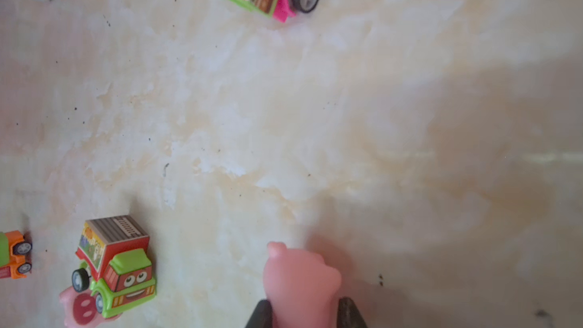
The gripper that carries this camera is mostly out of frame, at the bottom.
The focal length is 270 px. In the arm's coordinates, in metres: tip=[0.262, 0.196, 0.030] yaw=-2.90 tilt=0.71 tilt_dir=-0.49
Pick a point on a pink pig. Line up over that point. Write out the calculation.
Pink pig: at (300, 276)
Where the gripper would land: (300, 312)
Gap right in the image: about 0.001 m
Gap up in the image: about 0.014 m
Image right, in the arm's axes = (cos(yaw), sin(yaw)) = (cos(-2.90), sin(-2.90)) = (-0.971, -0.239)
Image up, in the arm's axes = (-sin(yaw), cos(yaw)) = (0.239, -0.971)
Move = gap right * image right + gap up * image up = 0.001 * (-0.971, -0.239) + 0.014 * (0.239, -0.971) = (0.002, -0.014) m
Target = tip + move = (0.262, 0.196) + (0.002, -0.014) = (0.264, 0.182) m
Distance to move = sqrt(0.002^2 + (-0.014)^2) = 0.014 m
Lined up to begin with (within 0.02 m)? 0.014 < 0.02, so yes
